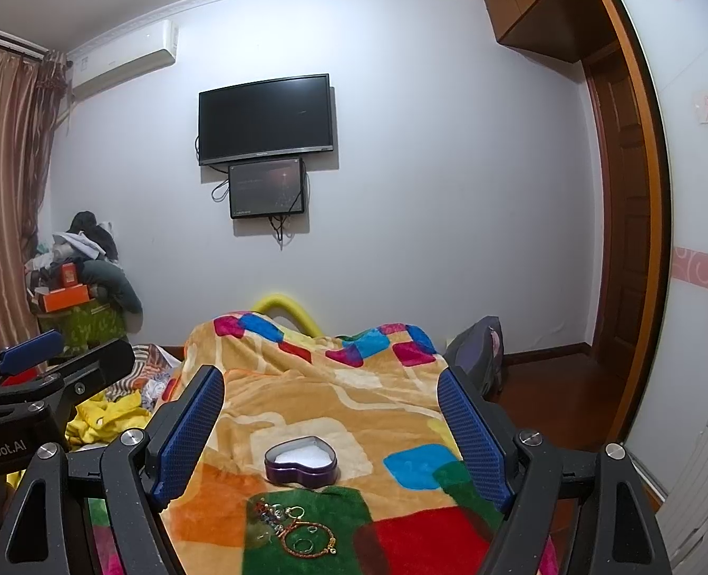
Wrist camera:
The distance between the lens and the spot at <405, 543> is 26 cm.
Going straight from the spot at <152, 174> to the spot at <249, 37> covers 99 cm.
In this photo, of the spot at <597, 346> and the spot at <69, 259>, the one closer to the camera is the spot at <69, 259>.
The Euclidean distance from the spot at <597, 346> to the spot at <430, 510> measures 213 cm.
